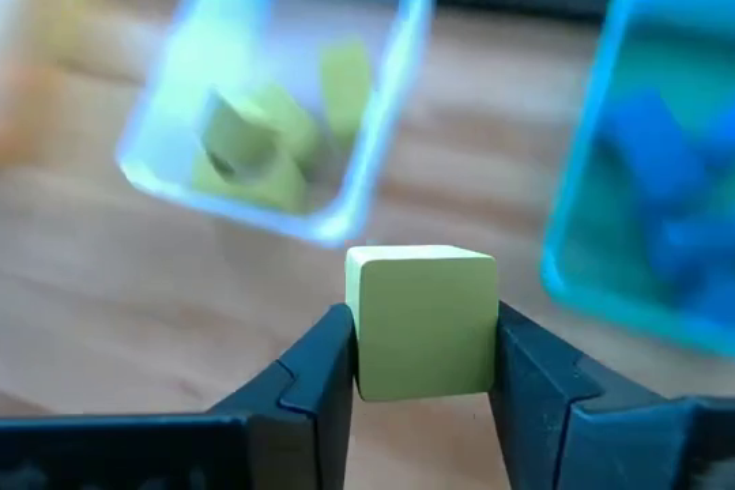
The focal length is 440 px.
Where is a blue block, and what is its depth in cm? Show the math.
Pixel: (643, 134)
Opposite edges: (621, 101), (686, 203)
Apparent size = sqrt((686 - 621)^2 + (203 - 101)^2) = 121 px
Actual size: about 6.2 cm
Distance from the camera = focal length * actual size / apparent size = 440 * 6.2 / 121 = 22.5 cm
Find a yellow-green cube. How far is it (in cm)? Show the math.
Pixel: (422, 297)
Opposite edges: (356, 324), (496, 321)
Apparent size = sqrt((496 - 356)^2 + (324 - 321)^2) = 140 px
Actual size: about 2.9 cm
Distance from the camera = focal length * actual size / apparent size = 440 * 2.9 / 140 = 9.1 cm
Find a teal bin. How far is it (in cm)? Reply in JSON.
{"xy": [682, 48], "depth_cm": 26.5}
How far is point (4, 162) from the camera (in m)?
0.327
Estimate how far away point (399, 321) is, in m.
0.089
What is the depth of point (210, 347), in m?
0.266
